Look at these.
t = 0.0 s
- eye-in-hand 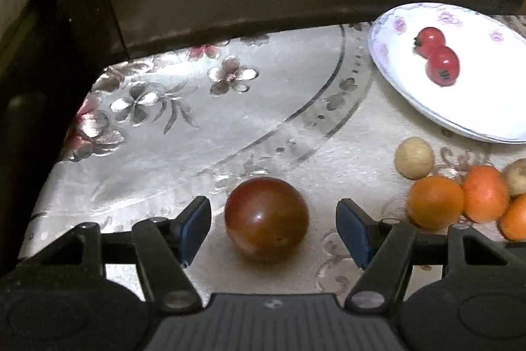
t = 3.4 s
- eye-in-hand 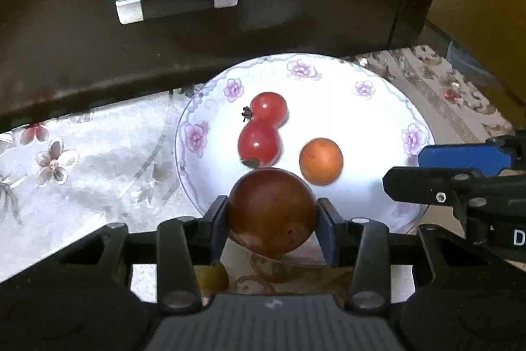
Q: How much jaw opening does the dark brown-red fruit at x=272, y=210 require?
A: 39mm.
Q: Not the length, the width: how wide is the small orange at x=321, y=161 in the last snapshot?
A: 30mm.
